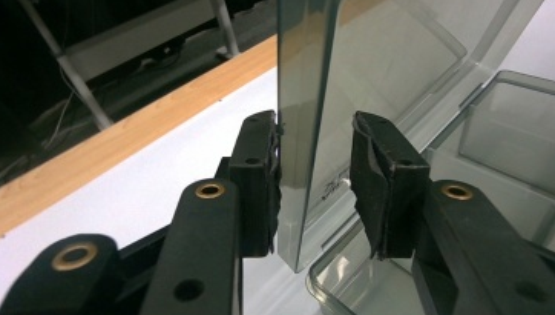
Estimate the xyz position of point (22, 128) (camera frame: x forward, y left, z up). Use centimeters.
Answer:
(132.9, 99.7, 11.4)

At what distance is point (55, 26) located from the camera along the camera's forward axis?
1300mm

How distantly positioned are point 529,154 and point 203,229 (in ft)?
0.668

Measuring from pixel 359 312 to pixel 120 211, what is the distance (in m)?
0.179

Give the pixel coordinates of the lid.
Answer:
(365, 68)

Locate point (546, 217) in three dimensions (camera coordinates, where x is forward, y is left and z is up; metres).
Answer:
(0.143, -0.121, -0.027)

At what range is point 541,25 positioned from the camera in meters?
0.331

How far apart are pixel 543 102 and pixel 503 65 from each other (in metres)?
0.105

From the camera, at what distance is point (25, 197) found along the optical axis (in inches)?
12.15

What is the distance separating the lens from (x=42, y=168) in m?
0.336

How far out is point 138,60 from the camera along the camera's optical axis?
77.10 inches

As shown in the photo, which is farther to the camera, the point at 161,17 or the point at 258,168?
the point at 161,17

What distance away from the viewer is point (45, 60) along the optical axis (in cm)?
136.4

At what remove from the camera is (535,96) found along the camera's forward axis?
20.7cm

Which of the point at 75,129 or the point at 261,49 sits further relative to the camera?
the point at 75,129

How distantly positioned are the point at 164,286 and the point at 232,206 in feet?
0.070

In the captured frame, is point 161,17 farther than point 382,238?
Yes

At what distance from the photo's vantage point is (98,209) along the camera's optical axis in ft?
0.824
